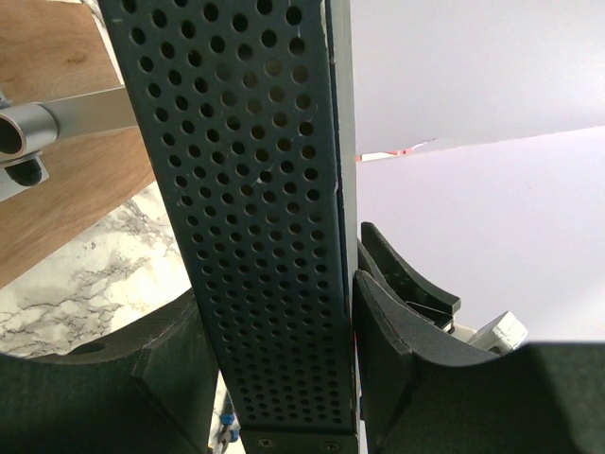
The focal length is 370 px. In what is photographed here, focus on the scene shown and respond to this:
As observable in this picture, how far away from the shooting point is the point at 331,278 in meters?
0.10

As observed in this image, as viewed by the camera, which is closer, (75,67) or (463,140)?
(75,67)

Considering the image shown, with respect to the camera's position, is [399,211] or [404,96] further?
[399,211]

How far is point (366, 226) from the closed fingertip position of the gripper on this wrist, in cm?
24.5

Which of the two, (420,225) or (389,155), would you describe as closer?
(420,225)

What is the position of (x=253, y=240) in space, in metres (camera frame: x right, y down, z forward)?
(-0.013, 0.002, 0.094)

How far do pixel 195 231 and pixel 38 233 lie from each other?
0.33 meters

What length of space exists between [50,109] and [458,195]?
0.77 meters

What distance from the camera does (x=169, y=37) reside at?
0.07 meters

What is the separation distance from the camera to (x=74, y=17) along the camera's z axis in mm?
409

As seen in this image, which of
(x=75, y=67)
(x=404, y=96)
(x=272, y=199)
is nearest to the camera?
(x=272, y=199)

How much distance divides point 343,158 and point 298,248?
2.5cm

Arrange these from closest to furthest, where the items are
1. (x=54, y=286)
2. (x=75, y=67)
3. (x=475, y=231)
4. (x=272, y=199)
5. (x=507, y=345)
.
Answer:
(x=272, y=199)
(x=507, y=345)
(x=54, y=286)
(x=75, y=67)
(x=475, y=231)

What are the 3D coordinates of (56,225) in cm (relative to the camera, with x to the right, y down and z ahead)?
(-24.5, -0.6, 36.0)

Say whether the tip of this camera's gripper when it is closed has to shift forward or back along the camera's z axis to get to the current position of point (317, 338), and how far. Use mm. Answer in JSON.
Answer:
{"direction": "back", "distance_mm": 41}

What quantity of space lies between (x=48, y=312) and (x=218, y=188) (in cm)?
36.5

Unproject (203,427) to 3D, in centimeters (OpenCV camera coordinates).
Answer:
(-3.1, 6.0, 11.3)

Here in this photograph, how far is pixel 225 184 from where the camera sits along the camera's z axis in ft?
0.29

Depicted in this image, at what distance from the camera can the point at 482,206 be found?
0.81 metres

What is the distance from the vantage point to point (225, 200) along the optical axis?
0.09 meters

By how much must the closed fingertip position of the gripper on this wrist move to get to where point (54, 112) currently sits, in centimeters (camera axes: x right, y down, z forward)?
(-18.7, -11.1, 13.2)

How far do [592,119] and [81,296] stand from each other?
3.206 ft

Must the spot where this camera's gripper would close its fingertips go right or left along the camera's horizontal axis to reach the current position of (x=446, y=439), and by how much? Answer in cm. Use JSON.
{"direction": "right", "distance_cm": 2.9}

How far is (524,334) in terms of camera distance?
30.6 centimetres

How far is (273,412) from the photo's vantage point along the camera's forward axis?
129 millimetres

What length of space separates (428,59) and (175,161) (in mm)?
642

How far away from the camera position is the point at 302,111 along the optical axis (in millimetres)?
77
